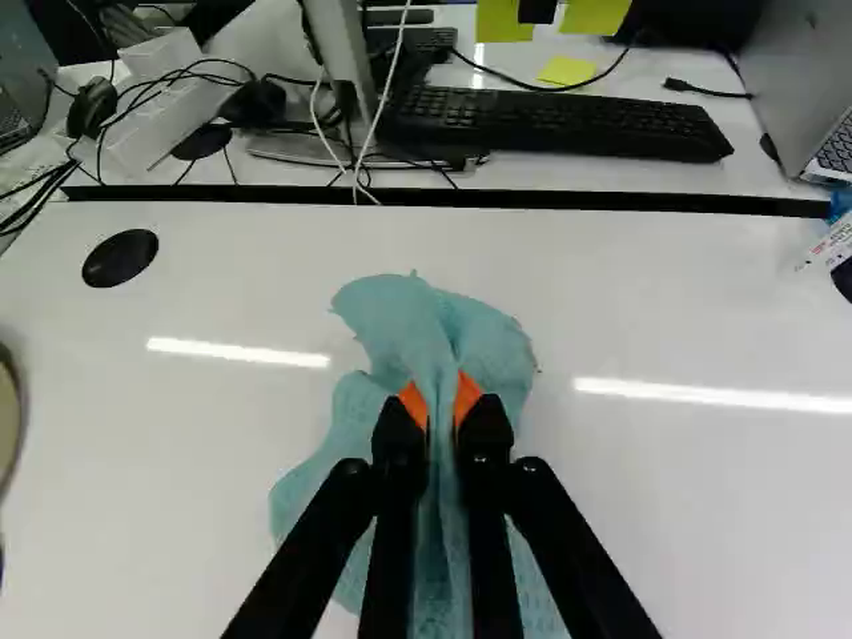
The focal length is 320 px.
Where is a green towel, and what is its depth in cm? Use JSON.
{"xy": [421, 333], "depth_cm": 16.4}
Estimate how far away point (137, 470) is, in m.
0.25
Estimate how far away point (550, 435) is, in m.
0.25
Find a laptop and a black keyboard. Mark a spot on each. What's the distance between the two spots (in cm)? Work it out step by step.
Laptop: pixel (788, 93), depth ≈ 37.6 cm
Black keyboard: pixel (590, 125), depth ≈ 39.2 cm
Offset across the image ≈ 25.7 cm
Depth offset = 39.2 - 37.6 = 1.6 cm
Total distance = √(offset across the image² + depth offset²) = √(25.7² + 1.6²) = 25.7 cm
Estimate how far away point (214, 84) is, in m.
0.47
